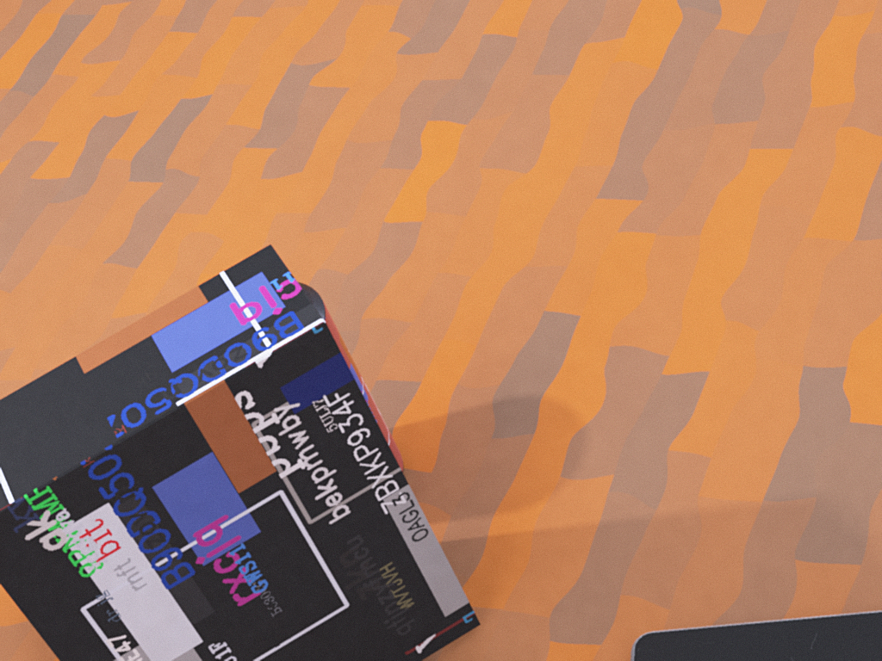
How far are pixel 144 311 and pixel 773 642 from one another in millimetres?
472

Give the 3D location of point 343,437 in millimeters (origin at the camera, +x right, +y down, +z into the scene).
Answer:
(-41, 45, 809)

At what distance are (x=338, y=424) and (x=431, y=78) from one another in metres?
0.468

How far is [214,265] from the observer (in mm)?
1163

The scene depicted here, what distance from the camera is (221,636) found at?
0.841 m

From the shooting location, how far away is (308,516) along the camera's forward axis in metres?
0.825

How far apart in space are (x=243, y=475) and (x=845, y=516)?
11.03 inches

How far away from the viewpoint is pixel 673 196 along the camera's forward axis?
1075mm

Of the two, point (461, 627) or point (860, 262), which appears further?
point (860, 262)

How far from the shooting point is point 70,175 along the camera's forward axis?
1.280 meters

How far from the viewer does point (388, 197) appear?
3.791 ft

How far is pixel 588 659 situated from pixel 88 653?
0.223m

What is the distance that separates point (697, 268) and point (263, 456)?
1.062 feet

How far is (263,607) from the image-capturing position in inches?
33.16

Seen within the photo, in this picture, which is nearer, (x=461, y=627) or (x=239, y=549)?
(x=239, y=549)

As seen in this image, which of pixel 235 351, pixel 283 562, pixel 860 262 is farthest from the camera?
pixel 860 262

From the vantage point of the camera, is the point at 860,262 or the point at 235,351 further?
the point at 860,262

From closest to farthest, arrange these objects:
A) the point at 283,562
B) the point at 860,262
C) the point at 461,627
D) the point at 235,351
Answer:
the point at 235,351 < the point at 283,562 < the point at 461,627 < the point at 860,262

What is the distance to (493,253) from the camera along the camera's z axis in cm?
109.0

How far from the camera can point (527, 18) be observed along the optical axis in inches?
48.76

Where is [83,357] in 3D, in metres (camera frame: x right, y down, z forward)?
(-0.148, 0.011, 0.804)

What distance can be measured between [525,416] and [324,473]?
0.202 meters

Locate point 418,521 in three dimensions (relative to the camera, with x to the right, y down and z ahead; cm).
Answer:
(-1.0, 8.4, 85.4)
